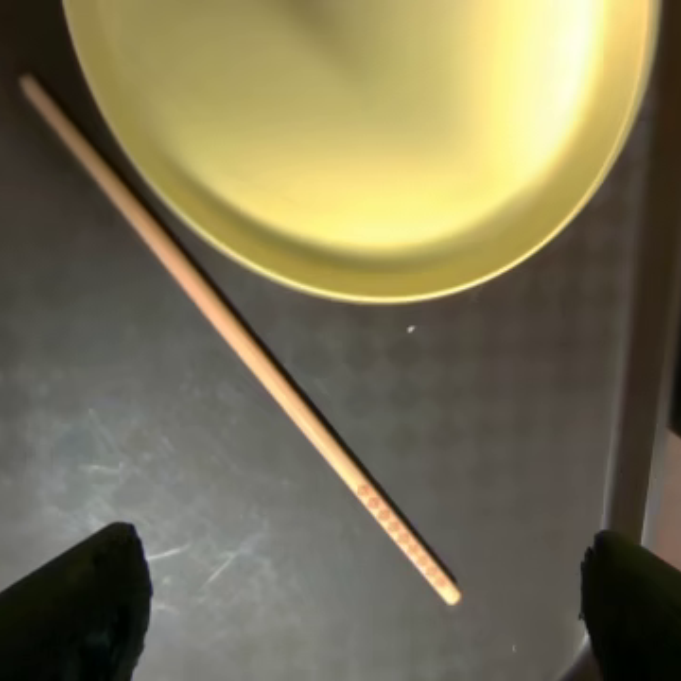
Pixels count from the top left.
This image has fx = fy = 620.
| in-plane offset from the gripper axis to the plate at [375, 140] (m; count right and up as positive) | [0.004, 0.042] |
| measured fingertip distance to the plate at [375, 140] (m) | 0.152 |
